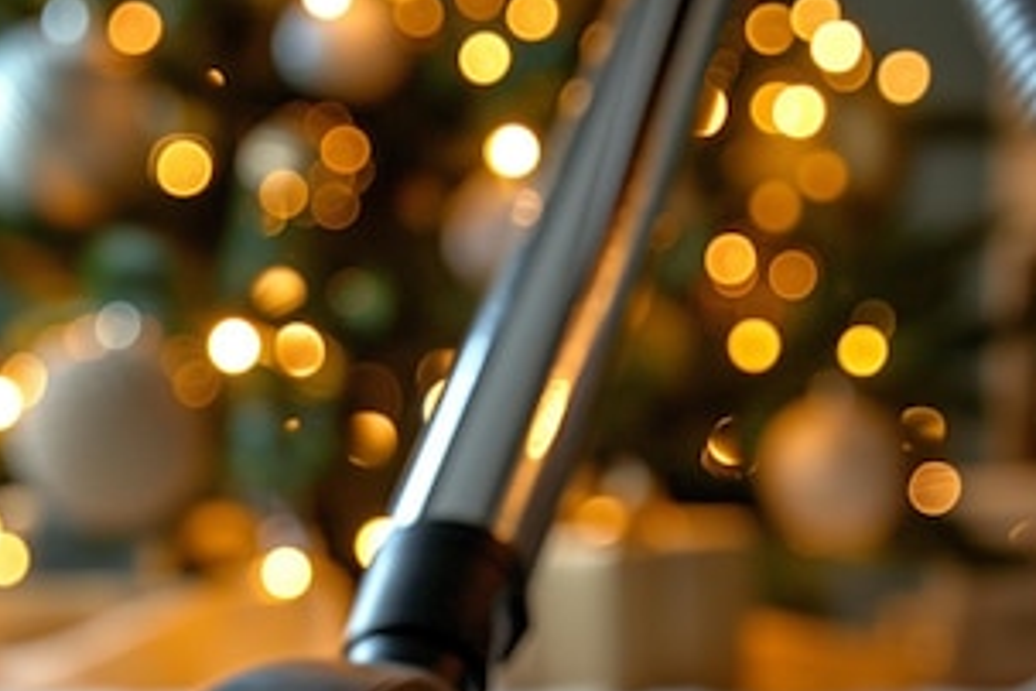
Prompt: Hey, how wide's the wrapped present @ (641, 596)? Report lengths in feet.
Response: roughly 0.6ft

Prompt: What's the depth to the wrapped present @ (641, 596)? Report lengths in feet.
Response: roughly 6.9ft

